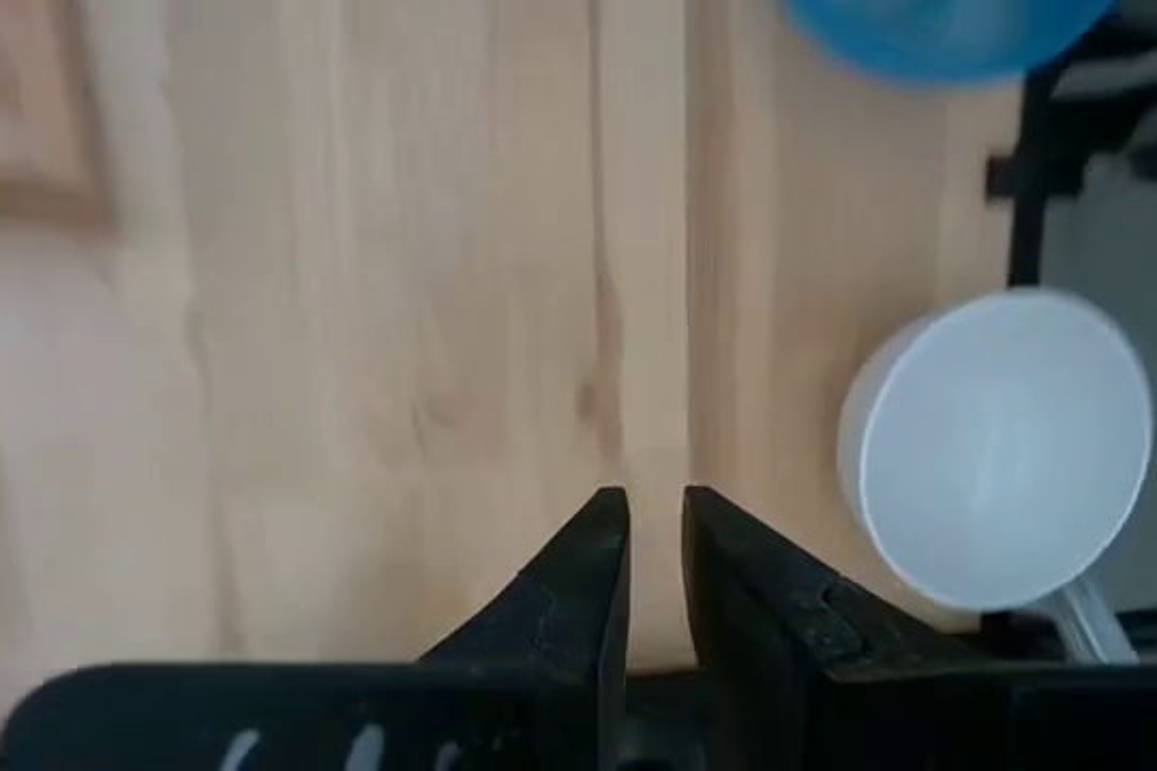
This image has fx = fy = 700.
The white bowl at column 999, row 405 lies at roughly 37.5 centimetres from the camera.
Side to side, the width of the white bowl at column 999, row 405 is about 15.7 centimetres.
